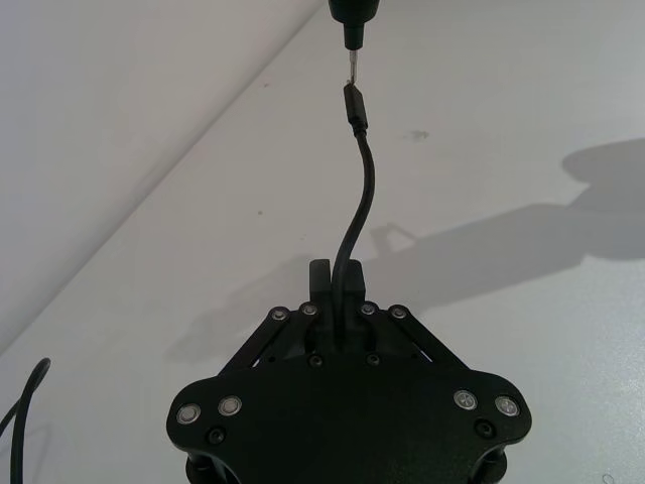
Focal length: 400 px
What's the range from the camera to the point at (374, 127)? Use a full sentence.

The distance from the camera to the point at (374, 127) is 406 millimeters.

How far back from the lens is the point at (433, 226)? Use a full sentence.

The image puts the point at (433, 226) at a depth of 319 millimeters.

From this vantage point, how far off is the point at (384, 389)? Use a full sentence.

The estimated depth of the point at (384, 389) from the camera is 105 millimeters.

Camera distance of the point at (18, 305)? Use a full sentence.

The distance between the camera and the point at (18, 305) comes out to 355 millimeters.

What's the z-distance of the point at (496, 350) from the camera? Use a full sentence.

The camera sees the point at (496, 350) at a depth of 253 millimeters.

Depth estimate for the point at (136, 155), please. Use a full sentence.

The distance from the camera to the point at (136, 155) is 411 millimeters.

